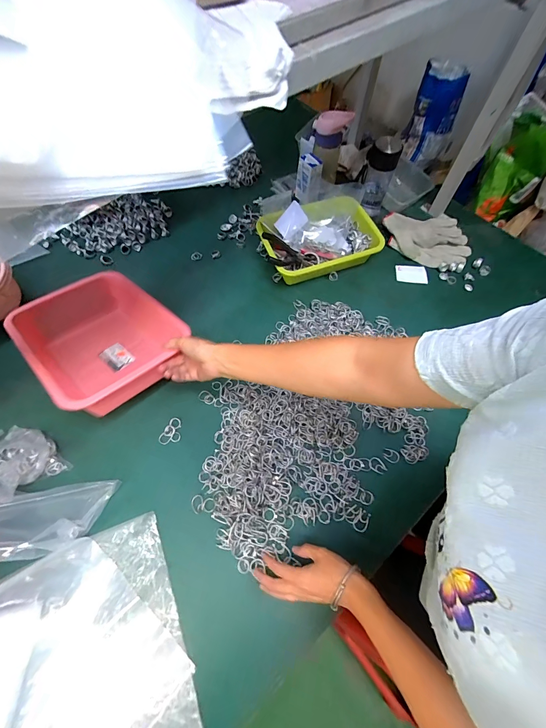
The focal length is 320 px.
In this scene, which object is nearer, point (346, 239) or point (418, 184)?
point (346, 239)

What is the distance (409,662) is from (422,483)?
11.40 inches

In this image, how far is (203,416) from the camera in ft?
2.070

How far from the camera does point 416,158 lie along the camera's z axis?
2082 mm

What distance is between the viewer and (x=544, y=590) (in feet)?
0.618

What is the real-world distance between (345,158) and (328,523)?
0.982 metres

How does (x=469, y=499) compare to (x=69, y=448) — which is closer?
(x=469, y=499)

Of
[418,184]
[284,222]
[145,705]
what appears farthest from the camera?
[418,184]

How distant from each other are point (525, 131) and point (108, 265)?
68.66 inches

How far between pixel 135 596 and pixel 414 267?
897mm

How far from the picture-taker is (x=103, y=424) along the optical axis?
0.611 m

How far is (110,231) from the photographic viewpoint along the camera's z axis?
0.827m

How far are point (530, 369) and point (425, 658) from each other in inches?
13.01

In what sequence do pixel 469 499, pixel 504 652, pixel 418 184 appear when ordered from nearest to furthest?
pixel 504 652 < pixel 469 499 < pixel 418 184

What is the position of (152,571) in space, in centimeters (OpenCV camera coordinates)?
(-19.2, 33.0, 51.3)

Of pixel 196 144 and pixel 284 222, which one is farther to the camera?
pixel 284 222

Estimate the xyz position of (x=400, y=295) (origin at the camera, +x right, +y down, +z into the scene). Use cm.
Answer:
(31.9, -17.2, 80.3)

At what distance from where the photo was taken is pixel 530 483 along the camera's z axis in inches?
8.50

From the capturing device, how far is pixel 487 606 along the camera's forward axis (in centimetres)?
20.4

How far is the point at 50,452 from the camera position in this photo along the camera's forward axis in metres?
0.566

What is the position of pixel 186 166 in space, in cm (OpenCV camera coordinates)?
(-10.1, -22.9, 37.3)

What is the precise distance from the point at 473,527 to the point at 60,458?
63.1 centimetres

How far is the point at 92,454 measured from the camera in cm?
58.9
